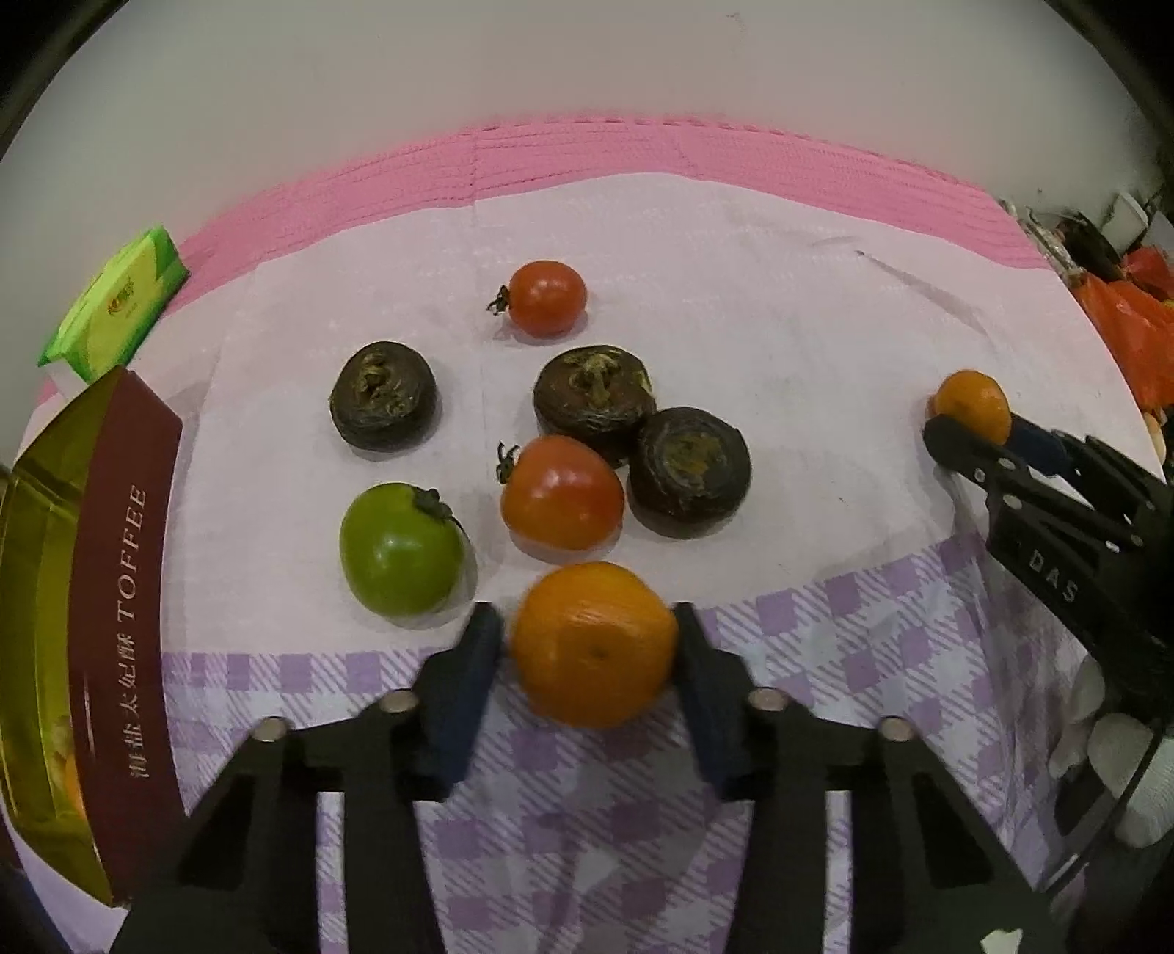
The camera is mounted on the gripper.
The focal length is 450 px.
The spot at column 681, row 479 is 0.7 inches above the table.
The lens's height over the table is 5.1 inches.
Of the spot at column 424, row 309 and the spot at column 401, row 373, the spot at column 401, row 373 is higher.
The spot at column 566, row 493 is 1.0 inches above the table.
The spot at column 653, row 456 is 0.7 inches above the table.
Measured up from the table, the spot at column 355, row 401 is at 0.8 inches.
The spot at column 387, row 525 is 1.3 inches above the table.
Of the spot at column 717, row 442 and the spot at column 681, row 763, the spot at column 681, row 763 is lower.
